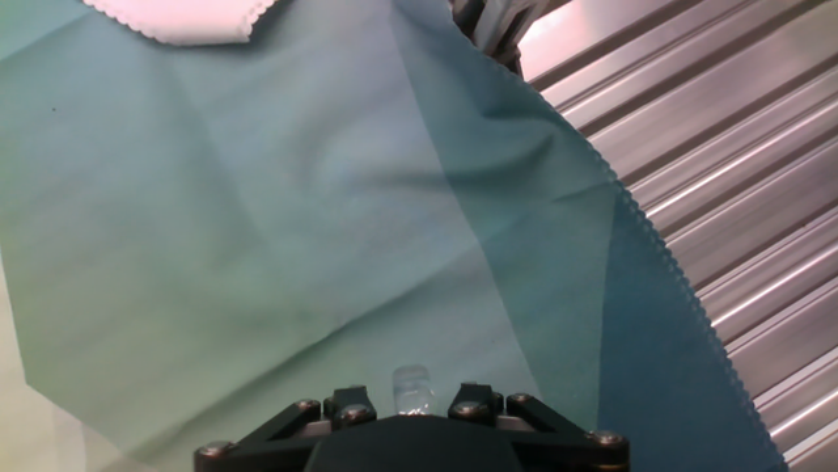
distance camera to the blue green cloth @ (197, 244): 34.7 centimeters
